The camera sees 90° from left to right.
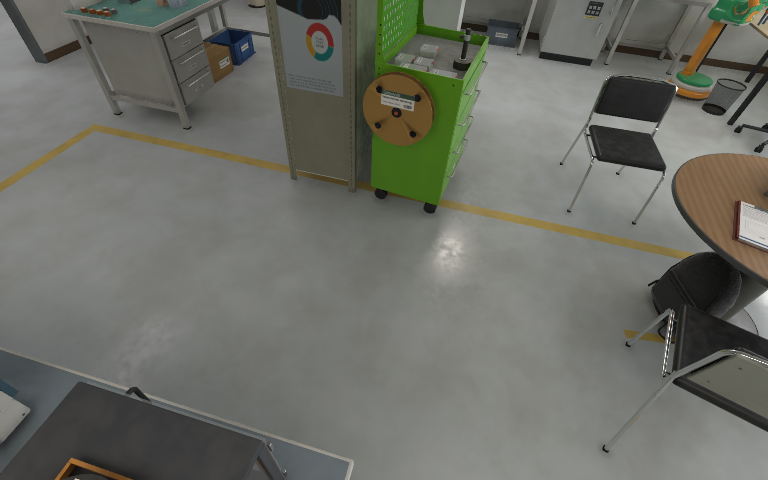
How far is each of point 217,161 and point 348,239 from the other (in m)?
1.316

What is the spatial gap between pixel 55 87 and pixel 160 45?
5.614ft

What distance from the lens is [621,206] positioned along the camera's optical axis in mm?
2853

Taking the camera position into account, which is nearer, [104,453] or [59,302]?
[104,453]

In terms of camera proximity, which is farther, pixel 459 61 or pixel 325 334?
pixel 459 61

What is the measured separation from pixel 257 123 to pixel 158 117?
0.861 metres

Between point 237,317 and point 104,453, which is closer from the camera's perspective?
point 104,453

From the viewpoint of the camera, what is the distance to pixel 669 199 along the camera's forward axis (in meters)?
2.945

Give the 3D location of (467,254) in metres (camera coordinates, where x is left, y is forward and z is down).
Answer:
(-0.532, 2.433, 0.092)

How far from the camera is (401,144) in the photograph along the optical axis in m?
2.251

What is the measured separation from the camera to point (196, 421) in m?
0.613

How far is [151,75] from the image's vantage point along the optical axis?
301.3 cm

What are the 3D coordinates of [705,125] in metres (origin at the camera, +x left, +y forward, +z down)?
(-3.204, 3.808, -1.141)

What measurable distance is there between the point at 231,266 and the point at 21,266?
116.7 cm

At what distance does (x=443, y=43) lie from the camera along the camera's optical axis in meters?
2.446

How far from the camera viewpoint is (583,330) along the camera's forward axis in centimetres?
209.3

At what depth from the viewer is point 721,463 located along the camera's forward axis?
1667 millimetres

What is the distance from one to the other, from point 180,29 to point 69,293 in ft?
6.791

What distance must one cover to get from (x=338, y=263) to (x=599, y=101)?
83.79 inches

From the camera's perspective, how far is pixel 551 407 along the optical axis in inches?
70.64

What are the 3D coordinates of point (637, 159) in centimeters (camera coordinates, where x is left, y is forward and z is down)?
(-162.7, 245.3, -51.7)

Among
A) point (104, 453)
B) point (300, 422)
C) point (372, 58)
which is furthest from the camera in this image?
point (372, 58)

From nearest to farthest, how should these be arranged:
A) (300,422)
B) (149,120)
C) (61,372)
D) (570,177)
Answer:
(61,372) < (300,422) < (570,177) < (149,120)
